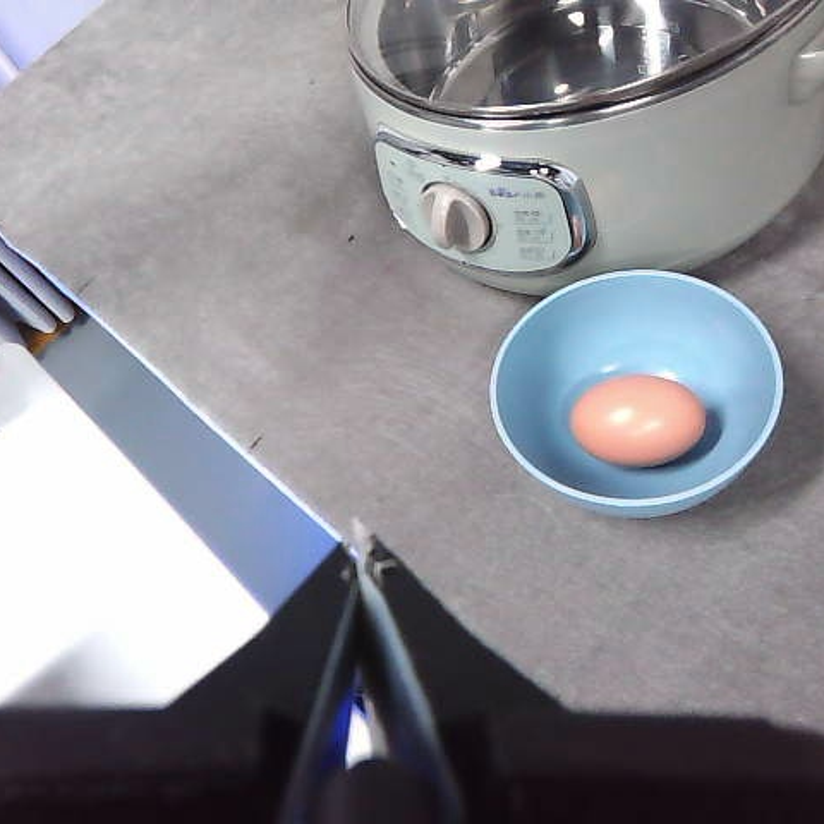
Planning a pinch grasp on the egg: how wide is it?
Answer:
approx. 4.2 centimeters
camera to the egg distance pls
Answer:
approx. 34.8 centimeters
